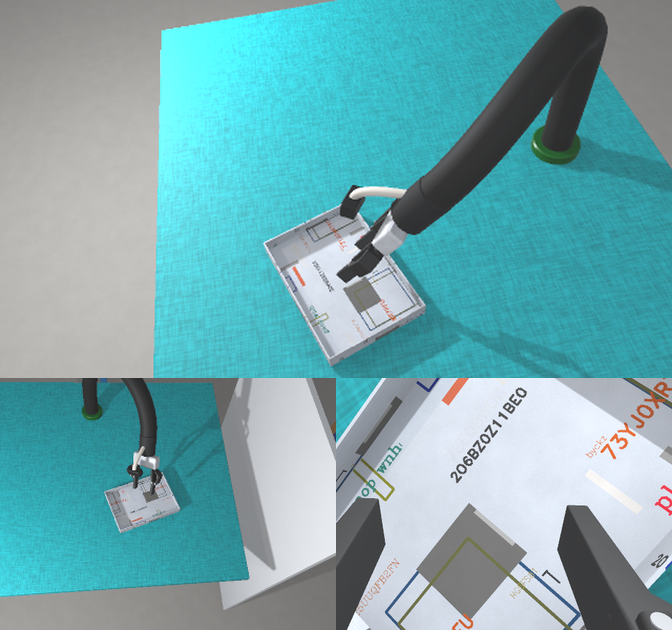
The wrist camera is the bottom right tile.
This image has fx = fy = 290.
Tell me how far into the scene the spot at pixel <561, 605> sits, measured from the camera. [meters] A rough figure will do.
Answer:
0.16 m
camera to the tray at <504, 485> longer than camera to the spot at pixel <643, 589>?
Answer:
yes
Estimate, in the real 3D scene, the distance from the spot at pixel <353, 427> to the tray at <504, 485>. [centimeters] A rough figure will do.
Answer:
10 cm
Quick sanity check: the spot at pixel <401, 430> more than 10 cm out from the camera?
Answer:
yes
